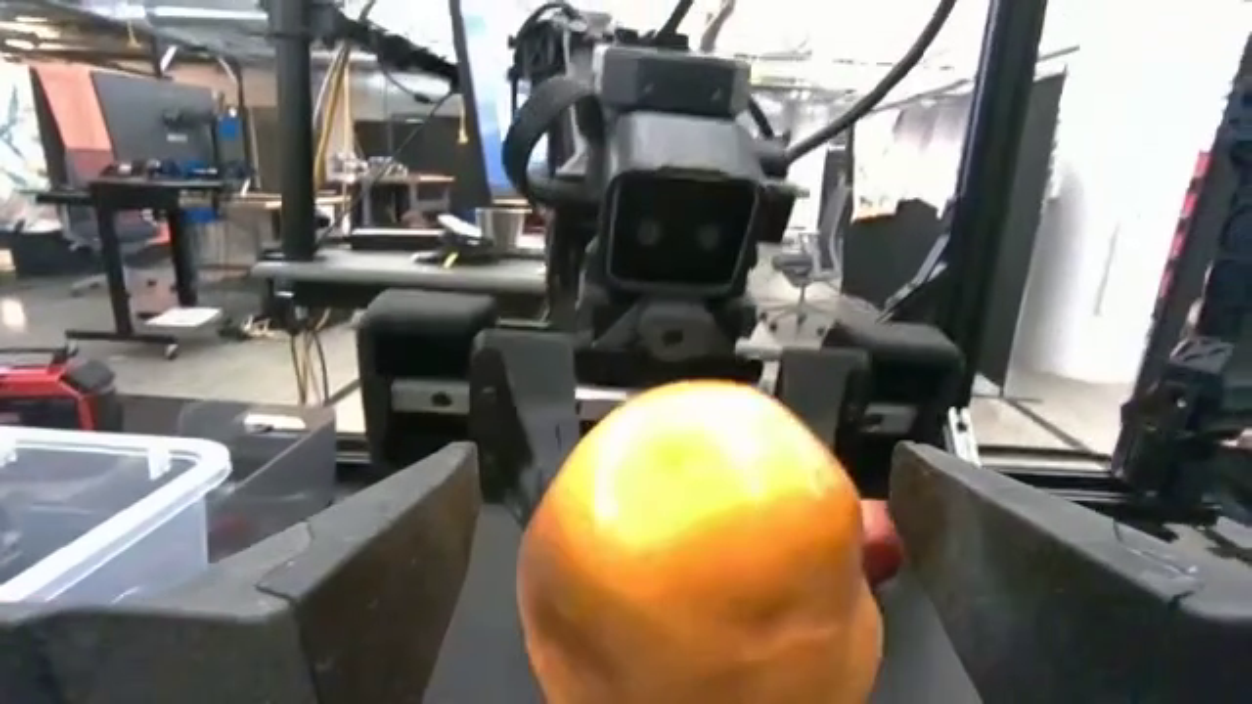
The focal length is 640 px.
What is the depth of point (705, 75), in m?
0.23
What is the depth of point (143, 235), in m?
3.76
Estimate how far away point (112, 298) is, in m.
3.44
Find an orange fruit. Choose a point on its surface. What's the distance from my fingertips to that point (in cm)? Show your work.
Where the fingertips would meet: at (690, 468), depth ≈ 11.0 cm
Orange fruit: at (697, 599), depth ≈ 8.9 cm
Ahead = object depth - fingertip depth = 8.9 - 11.0 = -2.1 cm
Right of the fingertips ≈ -0.1 cm
Down from the fingertips ≈ 1.5 cm
Distance = √(ahead² + right² + down²) = √((-2.1)² + (-0.1)² + 1.5²) = 2.6 cm
